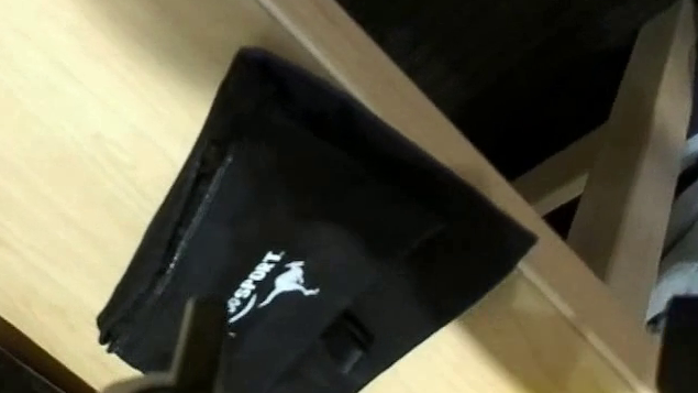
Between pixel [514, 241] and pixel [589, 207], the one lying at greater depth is pixel [589, 207].
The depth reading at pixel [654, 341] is 27.7 centimeters.
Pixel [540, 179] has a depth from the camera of 87.3 centimeters.
